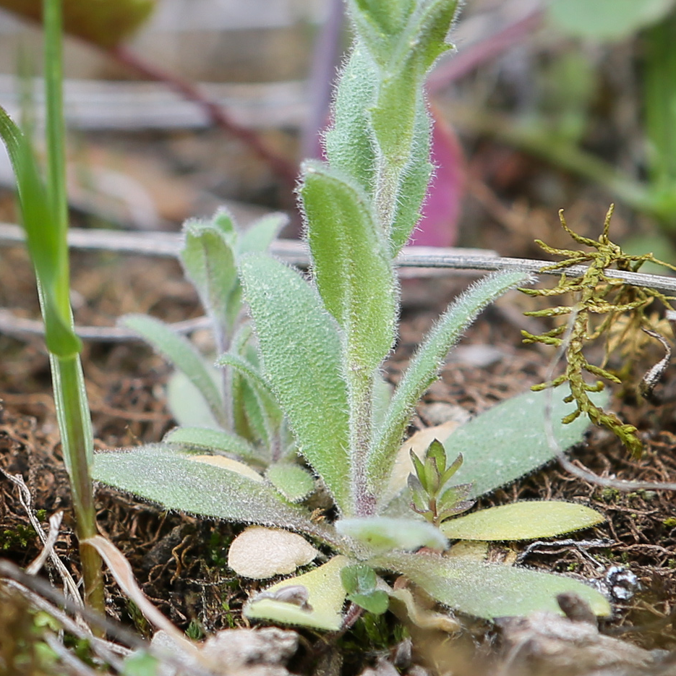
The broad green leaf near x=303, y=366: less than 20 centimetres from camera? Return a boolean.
true
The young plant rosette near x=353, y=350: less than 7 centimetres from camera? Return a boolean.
false
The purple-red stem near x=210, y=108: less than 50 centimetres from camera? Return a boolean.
true
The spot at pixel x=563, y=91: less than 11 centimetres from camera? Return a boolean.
false
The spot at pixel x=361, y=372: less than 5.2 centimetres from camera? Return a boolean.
false
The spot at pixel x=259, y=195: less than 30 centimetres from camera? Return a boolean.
true
